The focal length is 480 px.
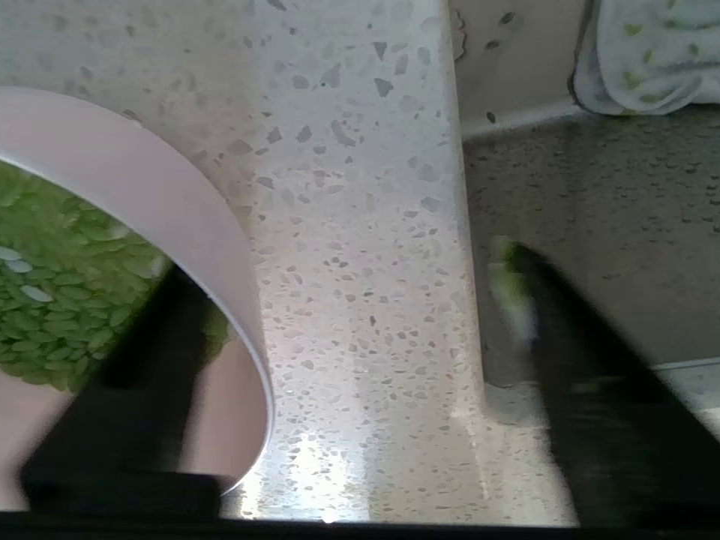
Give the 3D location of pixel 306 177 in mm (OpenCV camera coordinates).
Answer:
(-15, -26, 136)

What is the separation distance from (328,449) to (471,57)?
0.251m

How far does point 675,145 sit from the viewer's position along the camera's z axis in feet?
0.964

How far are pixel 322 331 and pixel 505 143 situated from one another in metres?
0.227

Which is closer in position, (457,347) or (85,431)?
(85,431)

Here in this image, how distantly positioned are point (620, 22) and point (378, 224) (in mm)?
244

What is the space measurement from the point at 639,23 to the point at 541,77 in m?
0.056

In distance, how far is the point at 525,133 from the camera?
0.334 m

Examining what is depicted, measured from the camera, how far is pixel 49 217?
0.437 feet

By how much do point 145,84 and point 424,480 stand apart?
0.182 m

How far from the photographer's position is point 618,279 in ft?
0.794

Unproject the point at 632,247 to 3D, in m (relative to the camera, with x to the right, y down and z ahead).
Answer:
(0.134, -0.011, 0.252)

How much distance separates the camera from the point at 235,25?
4.49 inches

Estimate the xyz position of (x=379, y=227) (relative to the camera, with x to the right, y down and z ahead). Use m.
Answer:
(0.005, -0.012, 0.144)

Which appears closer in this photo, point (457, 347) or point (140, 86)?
point (140, 86)

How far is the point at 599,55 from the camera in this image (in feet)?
0.998

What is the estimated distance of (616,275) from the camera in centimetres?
24.4

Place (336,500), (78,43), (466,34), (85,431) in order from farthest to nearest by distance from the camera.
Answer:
(466,34)
(336,500)
(78,43)
(85,431)

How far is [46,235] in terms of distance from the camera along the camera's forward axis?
0.138 m

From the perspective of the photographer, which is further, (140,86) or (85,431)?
(140,86)

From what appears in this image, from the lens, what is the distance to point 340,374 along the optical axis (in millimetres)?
174

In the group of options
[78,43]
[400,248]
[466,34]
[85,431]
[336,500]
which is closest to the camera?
[85,431]

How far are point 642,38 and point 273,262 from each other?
0.274 metres
